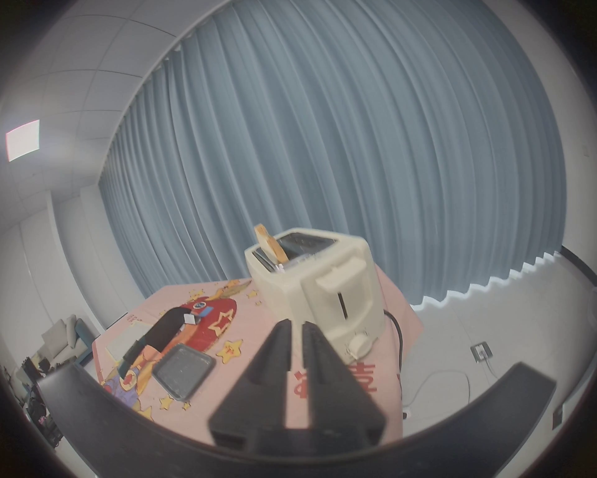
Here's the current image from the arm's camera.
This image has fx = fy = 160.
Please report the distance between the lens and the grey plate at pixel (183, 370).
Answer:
22.0 centimeters
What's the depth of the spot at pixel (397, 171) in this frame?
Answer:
71.4 centimeters
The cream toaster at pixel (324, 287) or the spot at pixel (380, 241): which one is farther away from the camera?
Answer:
the spot at pixel (380, 241)
